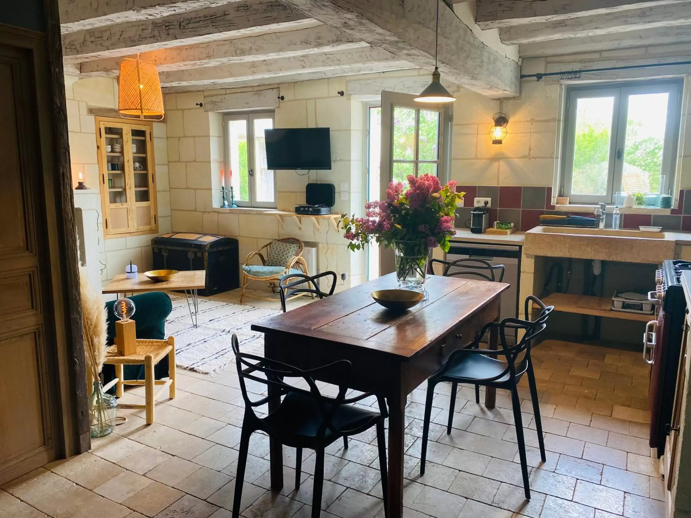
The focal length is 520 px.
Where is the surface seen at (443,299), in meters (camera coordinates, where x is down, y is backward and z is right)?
(0.22, -2.79, 0.53)

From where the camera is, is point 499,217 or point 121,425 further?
point 499,217

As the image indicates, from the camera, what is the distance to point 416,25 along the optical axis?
9.00 feet

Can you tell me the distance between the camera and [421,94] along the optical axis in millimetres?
3119

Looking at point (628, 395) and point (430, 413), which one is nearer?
point (430, 413)

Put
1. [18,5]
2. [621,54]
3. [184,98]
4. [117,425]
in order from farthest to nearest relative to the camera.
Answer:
[184,98] → [621,54] → [117,425] → [18,5]

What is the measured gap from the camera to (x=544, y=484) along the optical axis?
244cm

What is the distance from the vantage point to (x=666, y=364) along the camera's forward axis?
252 centimetres

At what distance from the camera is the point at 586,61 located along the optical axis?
14.5 feet

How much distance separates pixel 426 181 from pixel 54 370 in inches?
82.6

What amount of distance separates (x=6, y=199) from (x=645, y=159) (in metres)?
4.61

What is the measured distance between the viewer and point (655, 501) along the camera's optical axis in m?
2.31

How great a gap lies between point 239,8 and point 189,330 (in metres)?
2.79

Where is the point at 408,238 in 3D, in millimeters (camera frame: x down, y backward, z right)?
(-108, -2684, 327)

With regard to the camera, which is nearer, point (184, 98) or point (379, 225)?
point (379, 225)

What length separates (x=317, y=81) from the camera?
585cm

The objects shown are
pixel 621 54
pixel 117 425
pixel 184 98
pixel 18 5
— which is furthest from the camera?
pixel 184 98

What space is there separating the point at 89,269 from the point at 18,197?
297 centimetres

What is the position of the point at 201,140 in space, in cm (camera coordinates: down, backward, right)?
(-154, -674, -187)

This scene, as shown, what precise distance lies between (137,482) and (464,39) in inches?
125

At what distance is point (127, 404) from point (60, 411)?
0.66 m

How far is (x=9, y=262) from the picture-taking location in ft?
7.84

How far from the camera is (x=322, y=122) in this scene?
5891mm
